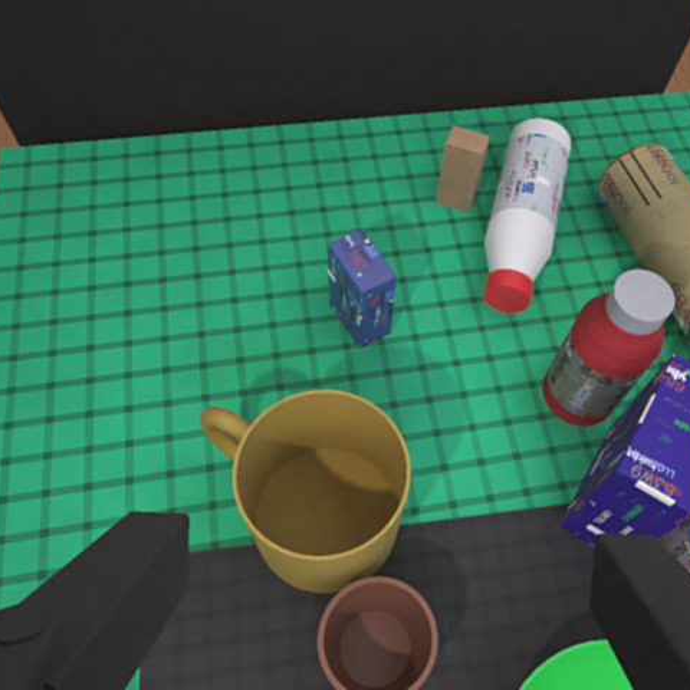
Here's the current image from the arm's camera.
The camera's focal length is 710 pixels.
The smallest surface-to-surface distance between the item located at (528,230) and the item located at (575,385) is 35mm.
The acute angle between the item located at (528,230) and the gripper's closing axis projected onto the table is 78°.
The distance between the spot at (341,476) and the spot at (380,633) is 85mm.
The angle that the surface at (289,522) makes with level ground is 0°.
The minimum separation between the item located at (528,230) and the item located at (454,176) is 13mm.
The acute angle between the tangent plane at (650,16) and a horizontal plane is 90°.
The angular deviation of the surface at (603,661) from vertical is 41°.
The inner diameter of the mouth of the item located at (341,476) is 77mm.
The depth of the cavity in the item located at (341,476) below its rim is 76mm.
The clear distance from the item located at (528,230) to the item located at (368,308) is 60mm.
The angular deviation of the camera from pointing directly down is 29°.
